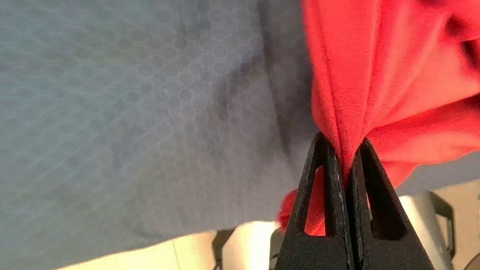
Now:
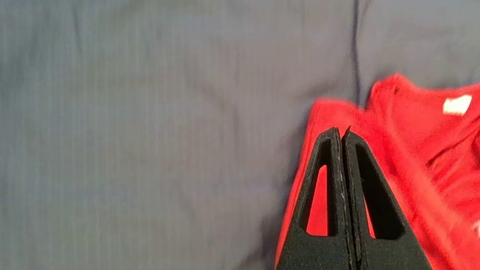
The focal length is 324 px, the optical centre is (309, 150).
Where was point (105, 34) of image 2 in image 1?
out of view
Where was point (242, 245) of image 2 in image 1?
[235, 45]
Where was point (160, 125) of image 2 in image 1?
out of view
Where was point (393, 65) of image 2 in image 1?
out of view
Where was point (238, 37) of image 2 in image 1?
out of view
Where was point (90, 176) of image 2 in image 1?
out of view
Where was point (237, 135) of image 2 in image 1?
out of view
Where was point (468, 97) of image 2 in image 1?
out of view
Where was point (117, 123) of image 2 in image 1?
out of view
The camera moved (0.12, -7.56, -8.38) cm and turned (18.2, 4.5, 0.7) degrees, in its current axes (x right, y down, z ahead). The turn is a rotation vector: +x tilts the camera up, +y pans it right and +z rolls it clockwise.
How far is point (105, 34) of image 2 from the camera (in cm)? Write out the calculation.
Same point in image 1: out of view, so can't triangulate
Estimated depth ≈ 23.1 cm
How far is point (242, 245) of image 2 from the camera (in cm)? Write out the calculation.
Same point in image 1: (235, 45)
Lens distortion: small
Without the rotation = (235, 45) rotated by (-18.2, -4.5, -0.7) degrees = (211, 151)
Shift in y = 151 - 245 = -94 px
Pixels from centre = 151 - 150 = 1 px
Depth = (focal length · move down - pixels from centre · move ahead) / shift = (324 · (-7.56) - 1 · (-8.38)) / (-94) = (-2449.44 - (-8.38)) / (-94) = -2441.06 / (-94) = 26.0 cm
